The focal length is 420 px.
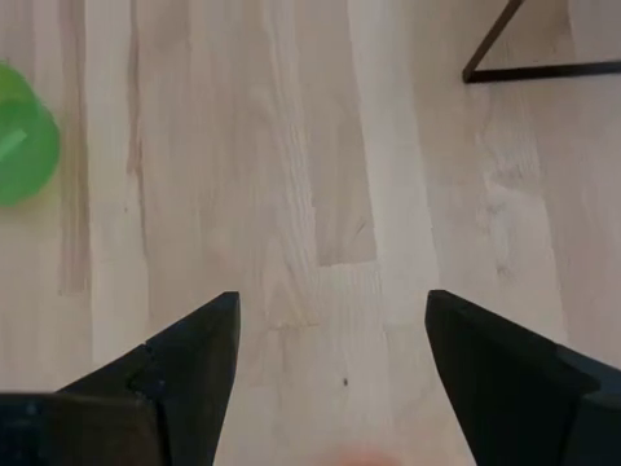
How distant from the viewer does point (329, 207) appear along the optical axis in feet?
1.117

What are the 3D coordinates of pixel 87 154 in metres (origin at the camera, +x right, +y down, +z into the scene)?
(-0.189, -0.066, 0.345)

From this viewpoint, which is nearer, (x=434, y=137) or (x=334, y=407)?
(x=334, y=407)

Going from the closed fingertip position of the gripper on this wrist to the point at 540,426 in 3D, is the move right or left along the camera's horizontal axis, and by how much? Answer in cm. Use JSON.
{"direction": "right", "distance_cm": 3.0}

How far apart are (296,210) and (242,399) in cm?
15.3

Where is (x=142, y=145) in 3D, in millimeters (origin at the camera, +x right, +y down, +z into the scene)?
(-142, -74, 347)

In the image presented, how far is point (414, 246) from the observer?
1.104 feet

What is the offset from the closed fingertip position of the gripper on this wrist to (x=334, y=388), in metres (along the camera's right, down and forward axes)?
(0.012, 0.100, 0.210)

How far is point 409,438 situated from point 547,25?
358 millimetres

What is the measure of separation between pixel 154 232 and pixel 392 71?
0.240 meters

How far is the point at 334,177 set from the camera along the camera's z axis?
344mm

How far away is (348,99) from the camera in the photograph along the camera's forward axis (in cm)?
35.4

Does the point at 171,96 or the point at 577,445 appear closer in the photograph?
the point at 577,445

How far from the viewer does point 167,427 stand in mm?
60

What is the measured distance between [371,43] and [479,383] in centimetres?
34.0

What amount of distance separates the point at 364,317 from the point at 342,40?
0.235m

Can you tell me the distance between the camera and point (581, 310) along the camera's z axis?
1.081 feet

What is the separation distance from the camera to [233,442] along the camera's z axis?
31.2 cm

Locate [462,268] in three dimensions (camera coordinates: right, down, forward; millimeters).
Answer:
(119, 28, 334)

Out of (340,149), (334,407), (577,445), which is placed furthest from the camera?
(340,149)

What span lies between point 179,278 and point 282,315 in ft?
0.288

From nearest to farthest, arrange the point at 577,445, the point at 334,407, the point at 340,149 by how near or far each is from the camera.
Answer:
the point at 577,445, the point at 334,407, the point at 340,149

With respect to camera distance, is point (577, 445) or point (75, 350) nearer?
point (577, 445)

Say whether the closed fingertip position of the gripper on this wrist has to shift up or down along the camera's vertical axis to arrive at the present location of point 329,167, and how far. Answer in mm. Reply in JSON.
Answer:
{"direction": "up", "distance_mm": 73}

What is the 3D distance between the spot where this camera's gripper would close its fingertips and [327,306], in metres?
0.223

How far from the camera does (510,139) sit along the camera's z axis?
35.0 centimetres

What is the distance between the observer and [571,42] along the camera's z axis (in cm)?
36.2
